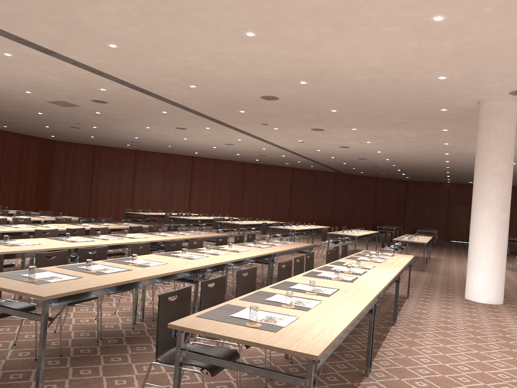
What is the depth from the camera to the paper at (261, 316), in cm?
307.9
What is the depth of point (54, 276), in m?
3.859
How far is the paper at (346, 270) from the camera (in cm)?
578.1
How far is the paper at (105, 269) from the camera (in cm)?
446.3
